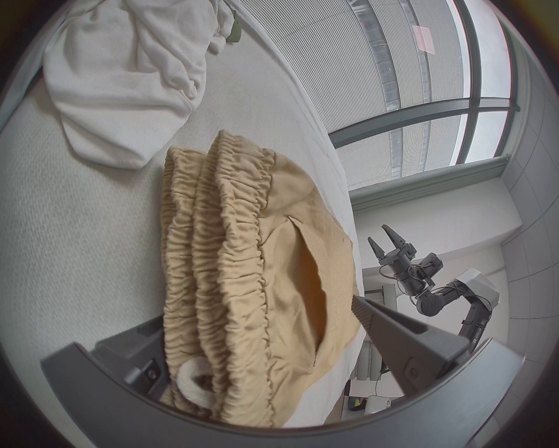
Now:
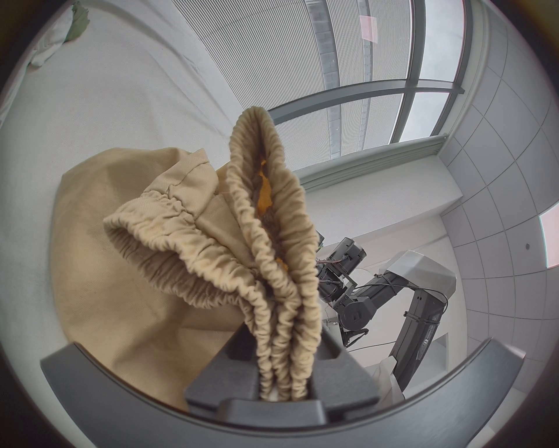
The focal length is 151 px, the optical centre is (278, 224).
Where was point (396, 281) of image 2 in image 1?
[461, 287]
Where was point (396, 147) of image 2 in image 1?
[461, 169]
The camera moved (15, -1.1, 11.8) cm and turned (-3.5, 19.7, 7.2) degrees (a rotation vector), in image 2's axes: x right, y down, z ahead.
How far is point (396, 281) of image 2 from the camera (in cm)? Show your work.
Same point in image 1: (461, 287)
Lens distortion: too large to triangulate
Depth ≈ 22.1 cm
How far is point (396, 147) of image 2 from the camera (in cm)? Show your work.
Same point in image 1: (461, 169)
Lens distortion: too large to triangulate
Depth ≈ 142.1 cm
